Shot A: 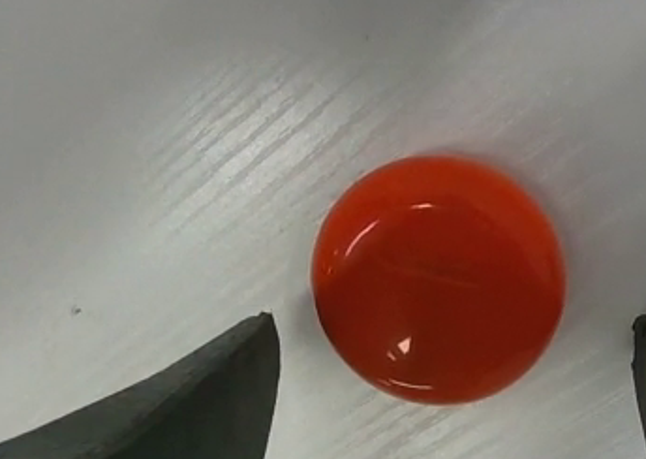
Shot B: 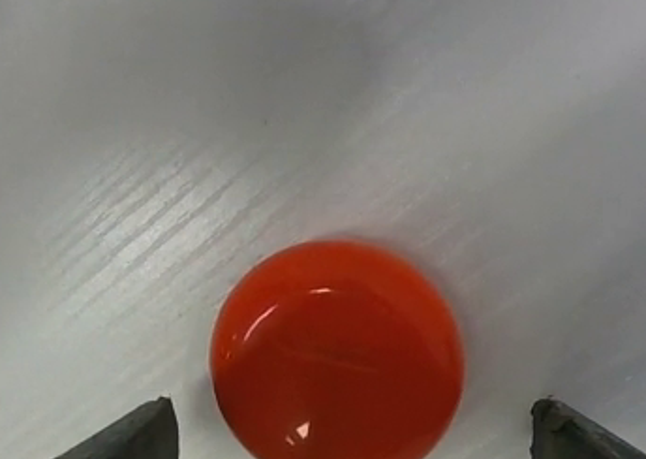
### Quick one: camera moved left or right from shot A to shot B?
Right.

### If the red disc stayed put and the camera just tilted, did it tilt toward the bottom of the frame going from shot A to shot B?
No.

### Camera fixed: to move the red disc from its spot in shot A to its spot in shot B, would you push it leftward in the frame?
Yes.

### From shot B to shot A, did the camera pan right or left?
Left.

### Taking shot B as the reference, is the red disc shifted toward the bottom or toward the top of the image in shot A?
Toward the top.

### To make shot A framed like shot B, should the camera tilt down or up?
Up.

